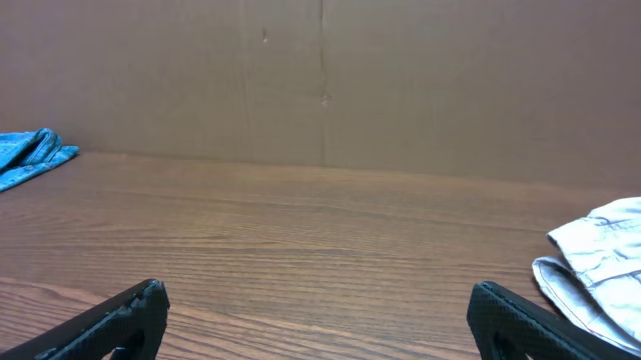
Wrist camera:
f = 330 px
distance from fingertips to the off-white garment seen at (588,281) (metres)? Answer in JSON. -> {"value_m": 0.325}
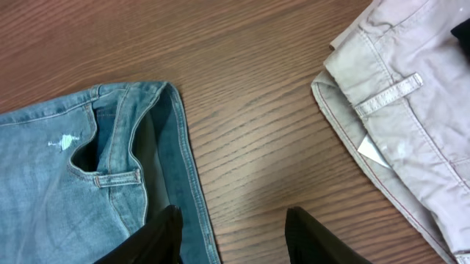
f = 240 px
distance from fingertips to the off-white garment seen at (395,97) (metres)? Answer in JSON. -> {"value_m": 0.183}
